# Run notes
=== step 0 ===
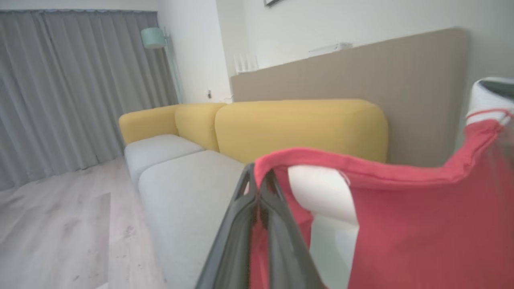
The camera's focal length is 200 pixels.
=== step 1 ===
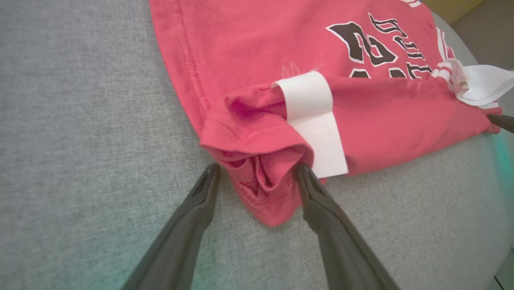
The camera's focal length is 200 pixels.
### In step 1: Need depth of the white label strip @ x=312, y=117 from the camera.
It's about 11 centimetres away.

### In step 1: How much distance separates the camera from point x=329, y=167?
10 centimetres from the camera.

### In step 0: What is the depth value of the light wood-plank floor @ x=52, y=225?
140 centimetres from the camera.

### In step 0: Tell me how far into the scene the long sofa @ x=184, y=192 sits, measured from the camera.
That's 88 centimetres.

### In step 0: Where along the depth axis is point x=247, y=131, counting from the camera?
Roughly 116 centimetres from the viewpoint.

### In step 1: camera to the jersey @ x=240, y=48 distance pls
Looks like 13 centimetres.

